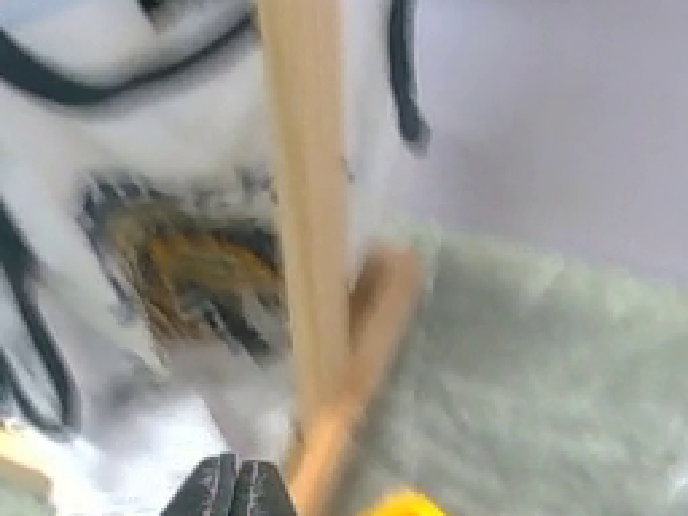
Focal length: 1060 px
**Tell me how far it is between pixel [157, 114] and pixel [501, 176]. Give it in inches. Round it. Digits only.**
13

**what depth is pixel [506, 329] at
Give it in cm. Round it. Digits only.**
74

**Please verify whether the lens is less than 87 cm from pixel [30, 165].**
yes

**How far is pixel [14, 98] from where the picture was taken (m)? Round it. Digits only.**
0.41

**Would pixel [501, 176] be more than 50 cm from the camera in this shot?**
yes

